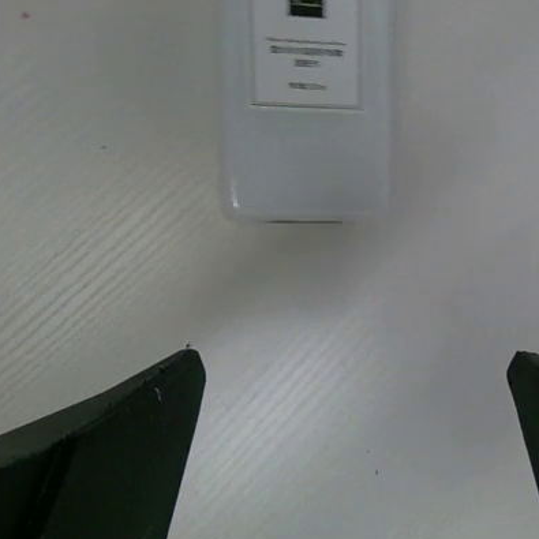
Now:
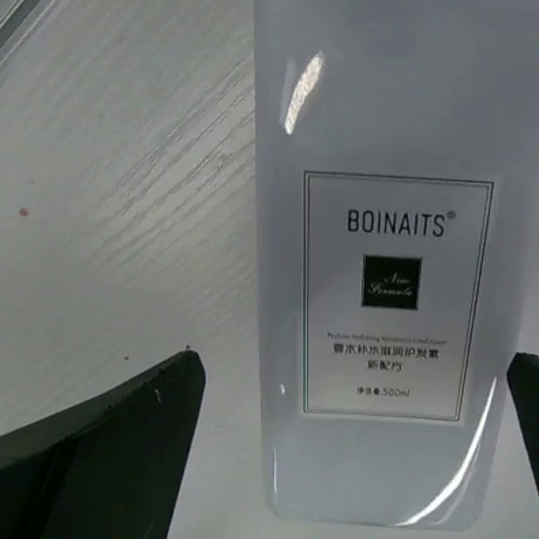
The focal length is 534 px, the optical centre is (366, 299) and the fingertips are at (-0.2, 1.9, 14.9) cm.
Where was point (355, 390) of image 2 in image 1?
[288, 85]
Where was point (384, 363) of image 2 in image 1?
[306, 62]
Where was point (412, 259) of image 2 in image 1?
out of view
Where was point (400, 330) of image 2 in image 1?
[315, 35]
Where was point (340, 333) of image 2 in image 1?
[274, 37]
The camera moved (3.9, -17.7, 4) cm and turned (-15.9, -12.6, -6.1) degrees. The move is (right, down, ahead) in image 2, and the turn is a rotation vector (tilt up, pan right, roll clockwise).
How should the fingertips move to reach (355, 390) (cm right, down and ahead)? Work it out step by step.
In image 1: (288, 85)
Lens distortion: small
Without the rotation = (288, 85) rotated by (15.9, 12.6, 6.1) degrees = (439, -115)
Parallax in y = -115 − 390 = -505 px
Pixels from centre = -115 − 299 = -414 px
Depth = (focal length × move down − pixels from centre × move ahead) ÷ parallax = (534 × (-17.7) − (-414) × 4) ÷ (-505) = (-9451.8 − (-1656)) ÷ (-505) = -7795.8 ÷ (-505) = 15.4 cm
Right of the camera = (x − centre x) × depth ÷ focal length = (355 − 366) × 15.4 ÷ 534 = -0.3 cm
Down from the camera = (y − centre y) × depth ÷ focal length = (390 − 299) × 15.4 ÷ 534 = 2.6 cm
From the fingertips = (right, down, depth) − fingertips = (-0.3, 2.6, 15.4) − (-0.2, 1.9, 14.9) = (-0.1, 0.7, 0.5) cm
Between the fingers? yes
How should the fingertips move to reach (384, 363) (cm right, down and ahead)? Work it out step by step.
In image 1: (306, 62)
Lens distortion: small
Without the rotation = (306, 62) rotated by (15.9, 12.6, 6.1) degrees = (464, -148)
Parallax in y = -148 − 363 = -511 px
Pixels from centre = -148 − 299 = -447 px
Depth = (focal length × move down − pixels from centre × move ahead) ÷ parallax = (534 × (-17.7) − (-447) × 4) ÷ (-511) = (-9451.8 − (-1788)) ÷ (-511) = -7663.8 ÷ (-511) = 15.0 cm
Right of the camera = (x − centre x) × depth ÷ focal length = (384 − 366) × 15.0 ÷ 534 = 0.5 cm
Down from the camera = (y − centre y) × depth ÷ focal length = (363 − 299) × 15.0 ÷ 534 = 1.8 cm
From the fingertips = (right, down, depth) − fingertips = (0.5, 1.8, 15.0) − (-0.2, 1.9, 14.9) = (0.7, -0.1, 0.1) cm
Between the fingers? yes
